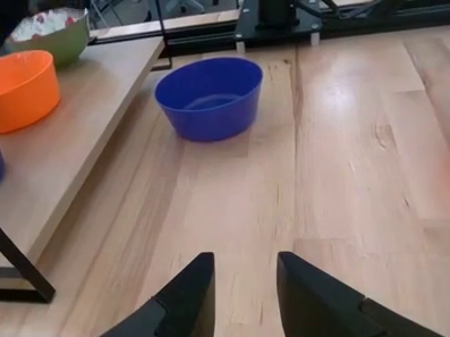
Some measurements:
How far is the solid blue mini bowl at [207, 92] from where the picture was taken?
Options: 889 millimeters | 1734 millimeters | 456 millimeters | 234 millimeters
456 millimeters
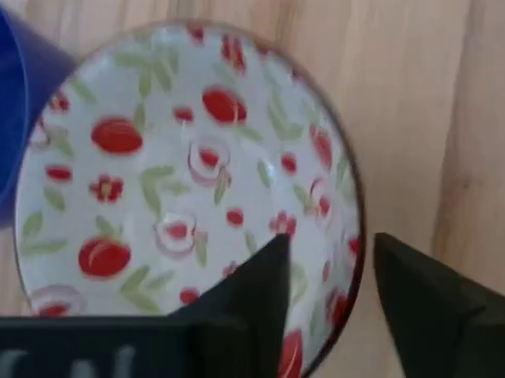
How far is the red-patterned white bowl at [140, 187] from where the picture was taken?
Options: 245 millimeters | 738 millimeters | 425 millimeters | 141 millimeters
141 millimeters
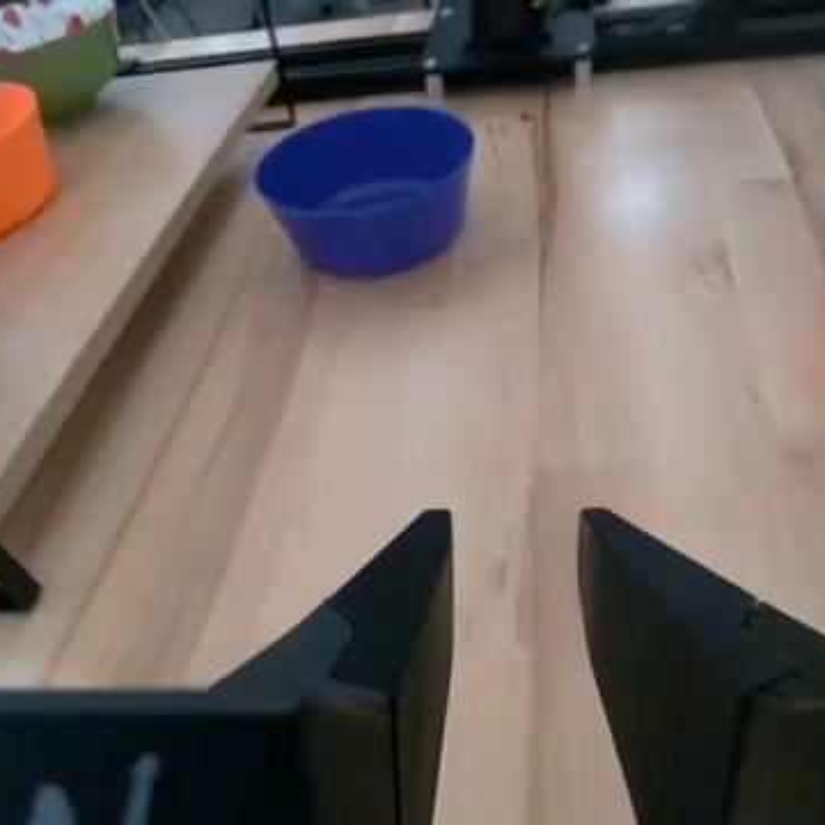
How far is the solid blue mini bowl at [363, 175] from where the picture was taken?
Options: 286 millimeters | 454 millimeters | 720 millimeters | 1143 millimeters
454 millimeters
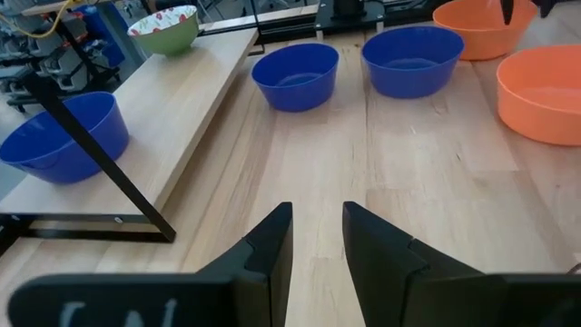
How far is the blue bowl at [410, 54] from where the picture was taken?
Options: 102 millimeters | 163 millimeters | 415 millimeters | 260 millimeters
415 millimeters
